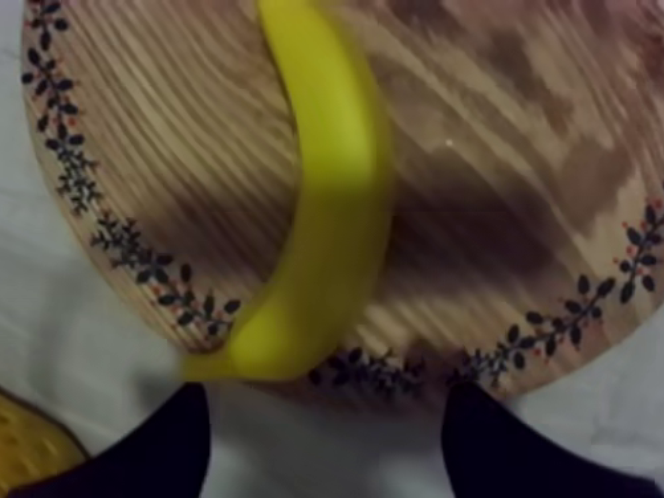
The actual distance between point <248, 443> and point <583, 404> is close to 18 centimetres.
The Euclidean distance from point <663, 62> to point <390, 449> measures 23 centimetres.
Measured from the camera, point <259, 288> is 23 centimetres away.
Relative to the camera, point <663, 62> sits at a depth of 18 centimetres.
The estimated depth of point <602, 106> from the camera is 19 centimetres.
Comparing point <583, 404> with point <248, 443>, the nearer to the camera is point <583, 404>.
